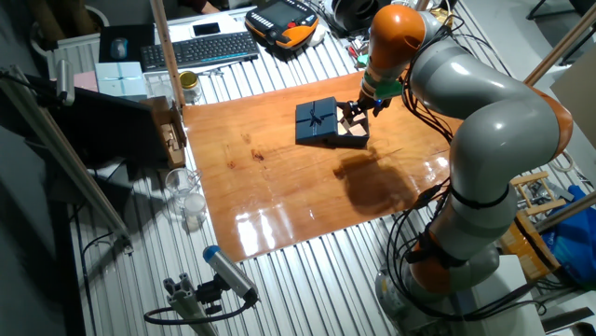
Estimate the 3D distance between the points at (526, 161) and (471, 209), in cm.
15.4
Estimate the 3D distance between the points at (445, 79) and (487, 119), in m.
0.146
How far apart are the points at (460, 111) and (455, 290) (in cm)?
40.9
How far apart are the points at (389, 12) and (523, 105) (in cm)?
38.1
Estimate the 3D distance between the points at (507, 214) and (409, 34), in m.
0.442
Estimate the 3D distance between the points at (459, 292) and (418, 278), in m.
0.097
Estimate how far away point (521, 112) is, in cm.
71.9
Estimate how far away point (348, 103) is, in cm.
124.2
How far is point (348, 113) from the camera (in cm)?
126.0
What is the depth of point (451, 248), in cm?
90.4
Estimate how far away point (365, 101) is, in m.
1.216
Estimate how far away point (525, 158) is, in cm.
70.7
